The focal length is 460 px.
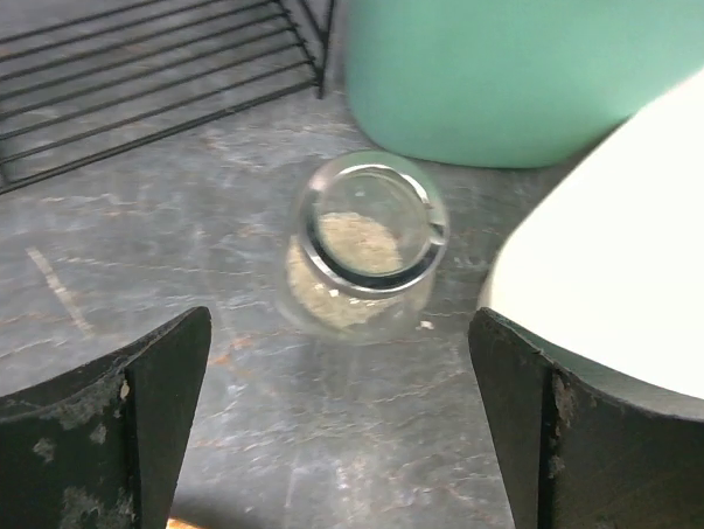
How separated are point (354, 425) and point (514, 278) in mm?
133

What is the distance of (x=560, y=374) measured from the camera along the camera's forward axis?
0.09m

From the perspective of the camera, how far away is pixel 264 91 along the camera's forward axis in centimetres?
32.7

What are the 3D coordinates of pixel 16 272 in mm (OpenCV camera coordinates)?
(-206, 5, 274)

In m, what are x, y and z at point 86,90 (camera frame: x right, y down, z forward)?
(-0.180, -0.118, 0.304)

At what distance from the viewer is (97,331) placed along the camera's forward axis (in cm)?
27.3

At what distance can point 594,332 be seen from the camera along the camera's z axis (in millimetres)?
241

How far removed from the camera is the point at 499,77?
0.733 ft

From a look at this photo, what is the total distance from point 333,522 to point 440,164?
24.8 centimetres

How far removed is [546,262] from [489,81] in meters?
0.10

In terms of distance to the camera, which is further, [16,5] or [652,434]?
[16,5]

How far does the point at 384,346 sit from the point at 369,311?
2.5cm

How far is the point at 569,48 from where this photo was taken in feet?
0.65

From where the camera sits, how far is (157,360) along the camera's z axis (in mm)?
107

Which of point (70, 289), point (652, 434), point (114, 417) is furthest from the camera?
point (70, 289)

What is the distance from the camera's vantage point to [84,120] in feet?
0.99

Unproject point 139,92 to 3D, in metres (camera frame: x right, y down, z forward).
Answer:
(-0.146, -0.118, 0.310)

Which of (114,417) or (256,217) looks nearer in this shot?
(114,417)

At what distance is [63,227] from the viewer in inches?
11.20

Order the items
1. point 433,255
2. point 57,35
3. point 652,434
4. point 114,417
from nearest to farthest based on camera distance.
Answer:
point 652,434
point 114,417
point 433,255
point 57,35

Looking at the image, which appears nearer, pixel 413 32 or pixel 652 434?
pixel 652 434

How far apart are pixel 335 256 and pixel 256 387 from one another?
0.407 feet

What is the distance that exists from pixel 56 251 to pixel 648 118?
14.57 inches
